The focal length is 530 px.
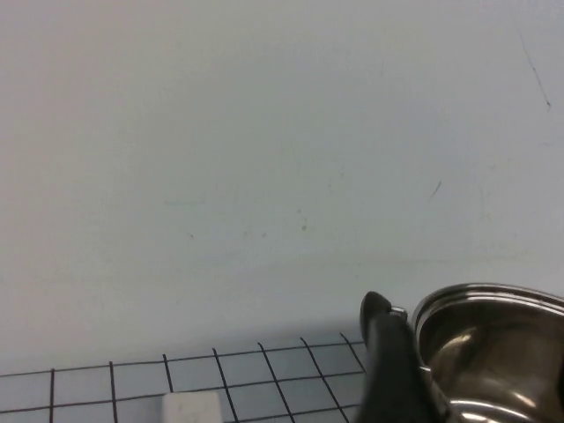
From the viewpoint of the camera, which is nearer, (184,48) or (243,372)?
(184,48)

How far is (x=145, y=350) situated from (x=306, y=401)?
161mm

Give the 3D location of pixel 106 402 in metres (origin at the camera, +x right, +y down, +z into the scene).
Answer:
(-0.147, 0.157, 0.458)

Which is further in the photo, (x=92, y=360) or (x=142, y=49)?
(x=92, y=360)

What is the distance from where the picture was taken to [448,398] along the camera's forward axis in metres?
0.465

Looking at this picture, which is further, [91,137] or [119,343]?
[119,343]

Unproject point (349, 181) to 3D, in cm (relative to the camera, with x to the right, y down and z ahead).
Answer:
(6.9, -3.7, 51.8)

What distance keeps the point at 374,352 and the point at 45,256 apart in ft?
1.353

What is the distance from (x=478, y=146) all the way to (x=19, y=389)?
19.19 inches

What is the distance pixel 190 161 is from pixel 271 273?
0.147 m

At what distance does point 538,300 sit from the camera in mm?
442

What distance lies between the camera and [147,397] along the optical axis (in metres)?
0.470

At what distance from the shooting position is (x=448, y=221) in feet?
1.897

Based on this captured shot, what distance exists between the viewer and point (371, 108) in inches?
19.34

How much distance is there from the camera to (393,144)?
1.691ft

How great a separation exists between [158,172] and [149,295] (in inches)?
4.78

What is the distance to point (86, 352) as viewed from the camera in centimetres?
49.5

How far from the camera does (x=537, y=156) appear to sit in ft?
1.908

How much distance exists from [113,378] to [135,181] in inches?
7.25

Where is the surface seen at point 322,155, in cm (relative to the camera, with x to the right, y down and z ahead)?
(4.1, -5.9, 49.5)

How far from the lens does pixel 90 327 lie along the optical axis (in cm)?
48.7
